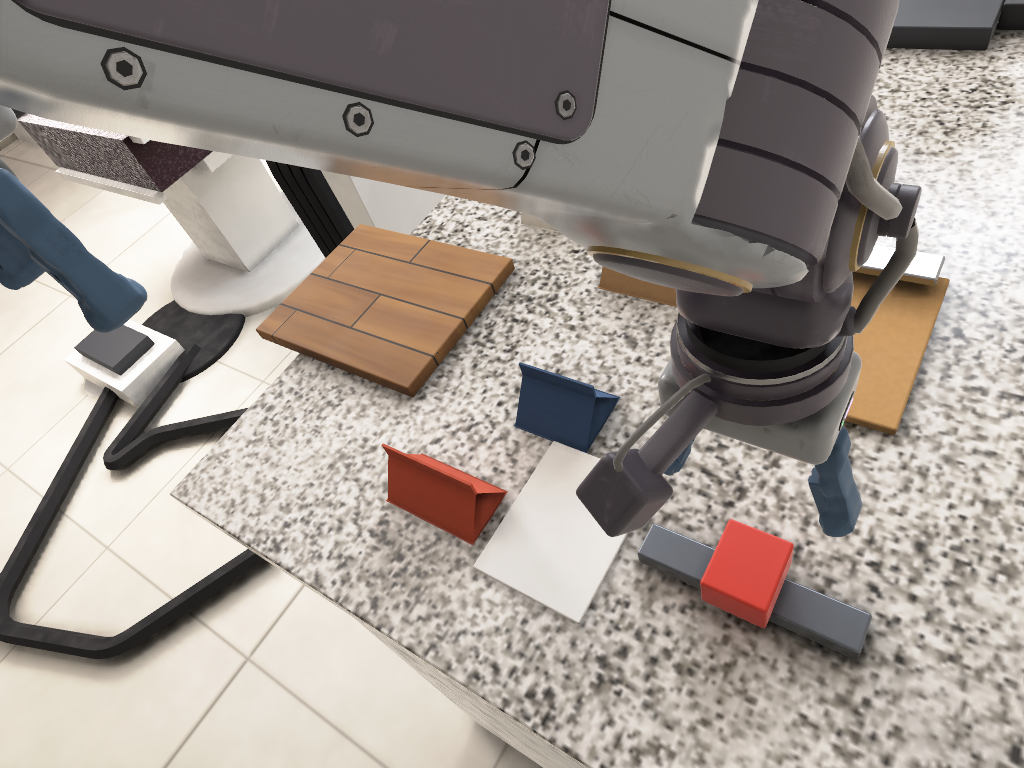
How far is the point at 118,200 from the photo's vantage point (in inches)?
120.48

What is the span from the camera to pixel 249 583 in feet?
5.196

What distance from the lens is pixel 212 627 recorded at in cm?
153.4

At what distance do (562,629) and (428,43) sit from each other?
0.414 meters

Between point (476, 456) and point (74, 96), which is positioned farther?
point (476, 456)

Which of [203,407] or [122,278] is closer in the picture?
[122,278]

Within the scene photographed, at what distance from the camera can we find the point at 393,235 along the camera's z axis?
2.477 ft

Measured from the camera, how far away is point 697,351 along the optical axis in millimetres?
264

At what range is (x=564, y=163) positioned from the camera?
0.109m

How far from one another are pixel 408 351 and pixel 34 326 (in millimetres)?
2589

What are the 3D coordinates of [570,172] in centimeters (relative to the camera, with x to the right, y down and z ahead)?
(1.0, -3.5, 11.0)

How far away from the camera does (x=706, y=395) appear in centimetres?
26.0

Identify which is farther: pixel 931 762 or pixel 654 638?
pixel 654 638

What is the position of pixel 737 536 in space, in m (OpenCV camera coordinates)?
(0.139, 0.094, 0.412)

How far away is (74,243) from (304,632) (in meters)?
1.377

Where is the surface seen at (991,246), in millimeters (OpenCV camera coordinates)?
(398, -114, 556)

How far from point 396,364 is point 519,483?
0.177 meters

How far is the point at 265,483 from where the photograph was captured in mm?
590

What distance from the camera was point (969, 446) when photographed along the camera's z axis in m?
0.455

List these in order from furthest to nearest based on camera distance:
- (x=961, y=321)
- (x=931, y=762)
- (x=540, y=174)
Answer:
(x=961, y=321)
(x=931, y=762)
(x=540, y=174)

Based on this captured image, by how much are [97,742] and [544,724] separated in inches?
57.80

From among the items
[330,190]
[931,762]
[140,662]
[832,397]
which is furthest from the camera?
[140,662]

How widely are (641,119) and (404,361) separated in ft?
1.712
